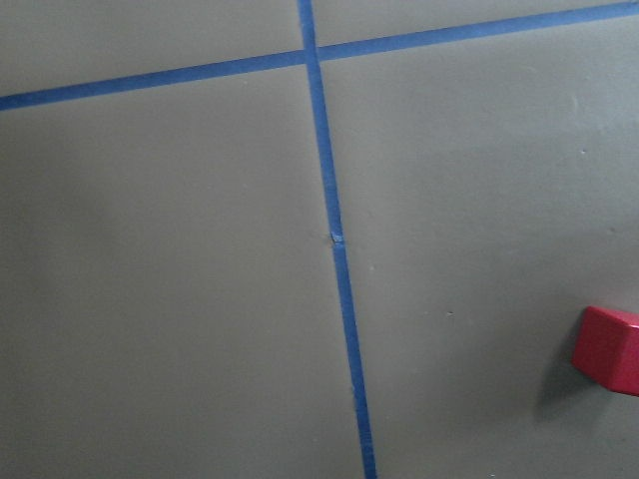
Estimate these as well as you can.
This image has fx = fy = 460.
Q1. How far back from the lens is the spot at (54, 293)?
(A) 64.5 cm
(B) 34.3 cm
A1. B

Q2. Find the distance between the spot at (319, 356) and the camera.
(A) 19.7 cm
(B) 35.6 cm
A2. B

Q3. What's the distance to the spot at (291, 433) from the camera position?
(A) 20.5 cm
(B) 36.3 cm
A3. B

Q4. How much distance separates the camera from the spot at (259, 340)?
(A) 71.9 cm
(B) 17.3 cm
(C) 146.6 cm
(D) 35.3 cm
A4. D

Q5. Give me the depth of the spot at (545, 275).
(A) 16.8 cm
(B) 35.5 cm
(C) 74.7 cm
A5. B

